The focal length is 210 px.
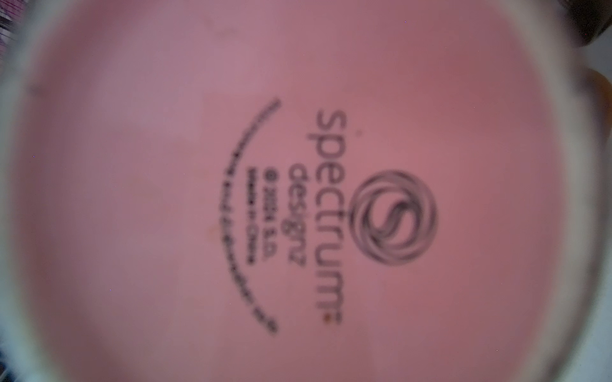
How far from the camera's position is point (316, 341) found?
68mm

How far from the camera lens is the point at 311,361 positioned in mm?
65

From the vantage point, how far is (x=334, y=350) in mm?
67

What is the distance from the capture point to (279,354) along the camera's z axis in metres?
0.066

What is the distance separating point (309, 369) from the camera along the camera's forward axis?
5.9cm
